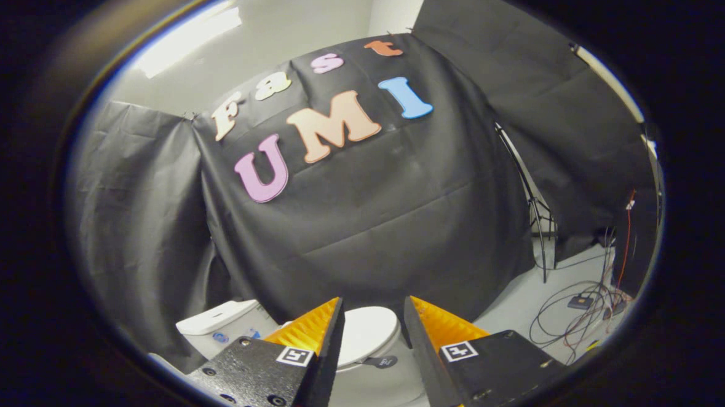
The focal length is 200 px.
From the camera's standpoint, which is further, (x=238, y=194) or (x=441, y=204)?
(x=238, y=194)

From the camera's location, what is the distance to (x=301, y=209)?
0.736m

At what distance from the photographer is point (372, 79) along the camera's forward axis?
0.773m

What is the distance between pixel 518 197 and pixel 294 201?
931mm

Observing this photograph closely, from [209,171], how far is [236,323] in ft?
3.057

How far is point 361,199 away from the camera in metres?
0.703

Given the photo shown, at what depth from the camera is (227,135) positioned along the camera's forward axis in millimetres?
872

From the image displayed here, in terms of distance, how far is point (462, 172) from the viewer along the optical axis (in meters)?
0.651

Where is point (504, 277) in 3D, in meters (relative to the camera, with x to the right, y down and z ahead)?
(0.585, 0.351, 0.607)

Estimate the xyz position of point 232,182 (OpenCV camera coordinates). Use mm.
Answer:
(-643, -124, 820)

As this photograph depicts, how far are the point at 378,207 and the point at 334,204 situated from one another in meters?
0.159

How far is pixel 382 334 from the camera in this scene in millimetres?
287

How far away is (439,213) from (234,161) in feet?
3.223

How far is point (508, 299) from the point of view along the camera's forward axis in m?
0.504

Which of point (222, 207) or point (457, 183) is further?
point (222, 207)

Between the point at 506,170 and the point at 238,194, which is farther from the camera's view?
the point at 238,194

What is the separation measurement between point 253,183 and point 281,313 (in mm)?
672

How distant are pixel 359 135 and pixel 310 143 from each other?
20.4 centimetres

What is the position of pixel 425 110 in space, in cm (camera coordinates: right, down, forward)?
(25.5, -44.9, 71.1)

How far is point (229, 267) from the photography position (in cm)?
70.9

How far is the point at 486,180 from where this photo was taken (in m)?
0.645
